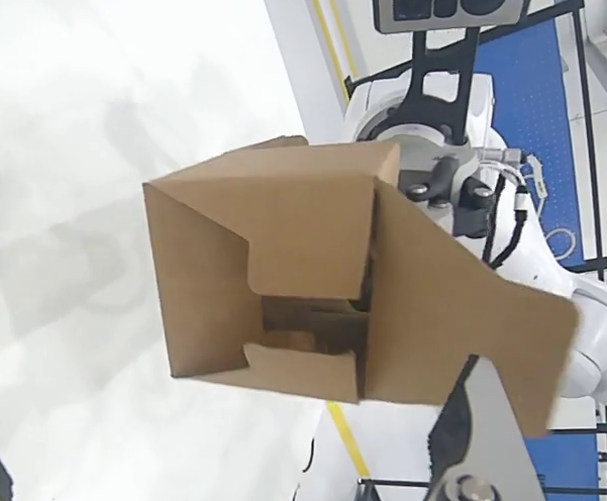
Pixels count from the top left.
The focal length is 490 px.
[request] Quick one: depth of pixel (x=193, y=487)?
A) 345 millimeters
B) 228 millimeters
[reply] A
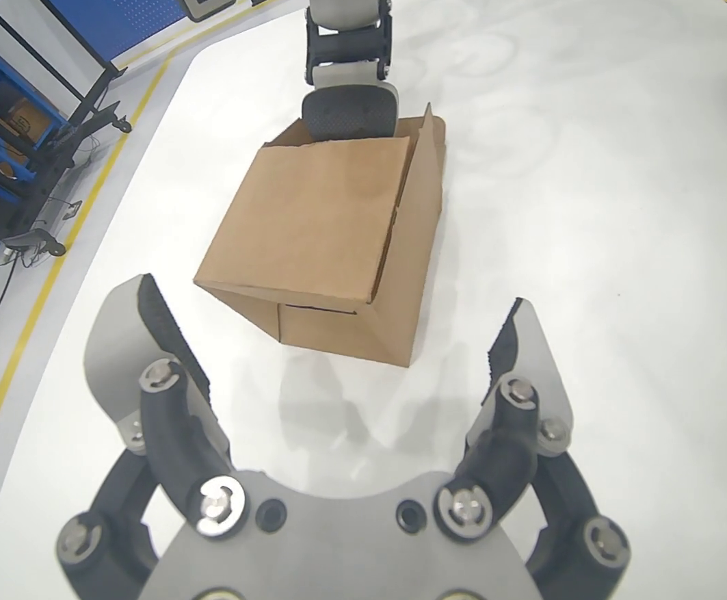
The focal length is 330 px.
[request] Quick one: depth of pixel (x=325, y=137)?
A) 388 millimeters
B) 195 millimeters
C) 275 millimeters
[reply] B
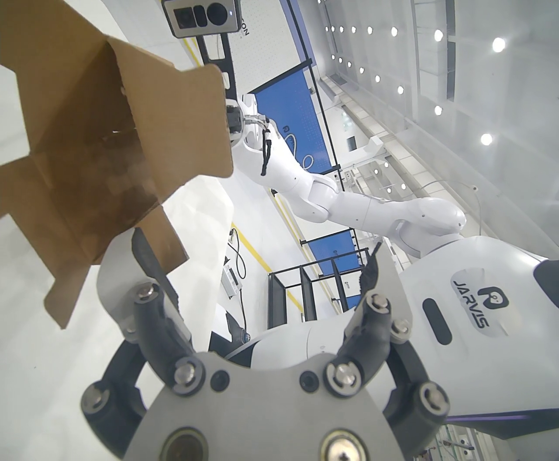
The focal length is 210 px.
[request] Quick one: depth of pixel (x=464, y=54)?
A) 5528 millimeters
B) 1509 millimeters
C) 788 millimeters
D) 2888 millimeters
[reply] D
